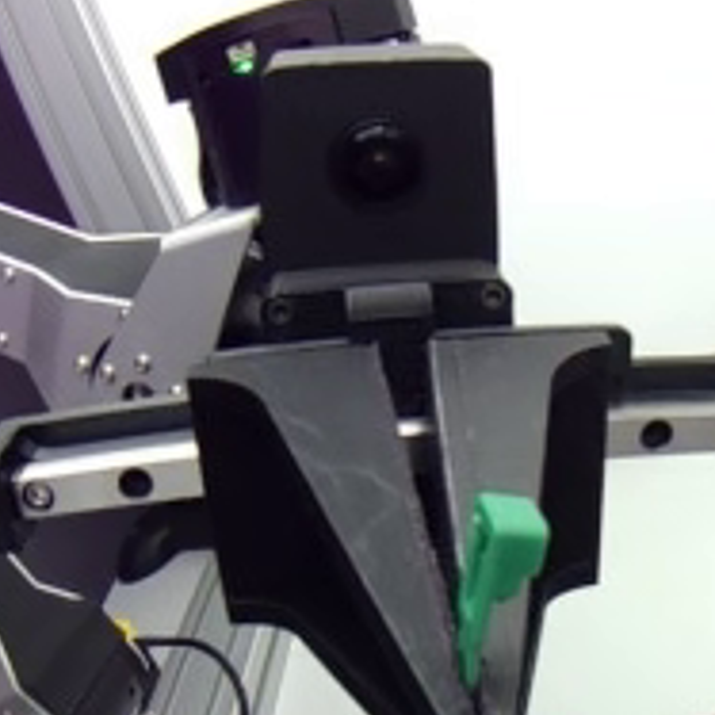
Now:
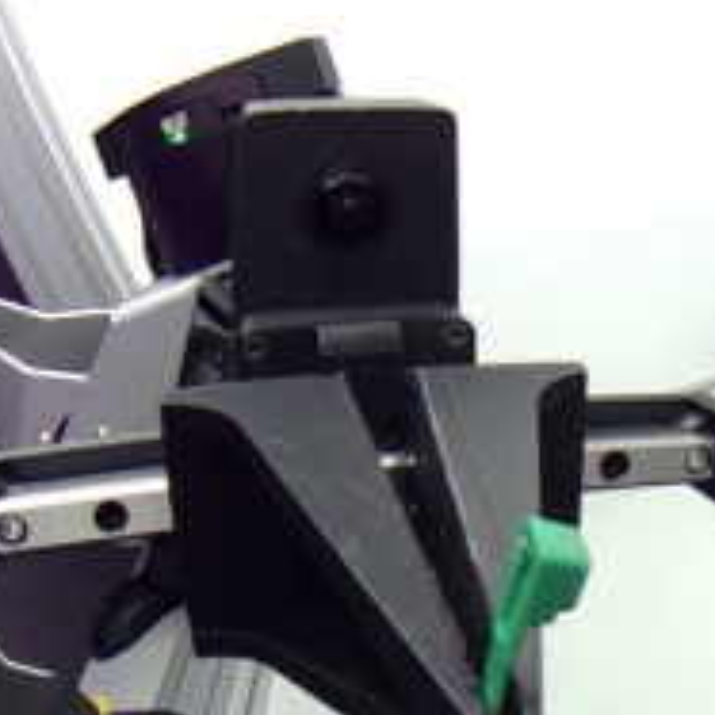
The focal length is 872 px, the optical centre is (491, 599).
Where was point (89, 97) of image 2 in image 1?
[146, 23]
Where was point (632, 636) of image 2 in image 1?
[667, 598]
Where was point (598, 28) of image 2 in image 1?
out of view
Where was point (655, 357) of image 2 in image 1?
[709, 317]
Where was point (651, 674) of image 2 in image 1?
[680, 634]
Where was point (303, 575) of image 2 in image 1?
moved
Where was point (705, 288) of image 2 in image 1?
out of view
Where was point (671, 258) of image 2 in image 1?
out of view
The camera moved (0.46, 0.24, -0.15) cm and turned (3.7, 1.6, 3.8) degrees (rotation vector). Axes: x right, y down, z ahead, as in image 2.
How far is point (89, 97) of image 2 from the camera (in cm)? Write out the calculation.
Same point in image 1: (146, 23)
Lens distortion: too large to triangulate
Estimated depth ≈ 55.1 cm
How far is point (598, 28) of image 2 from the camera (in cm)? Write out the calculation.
Same point in image 1: out of view, so can't triangulate
Estimated depth ≈ 56.4 cm
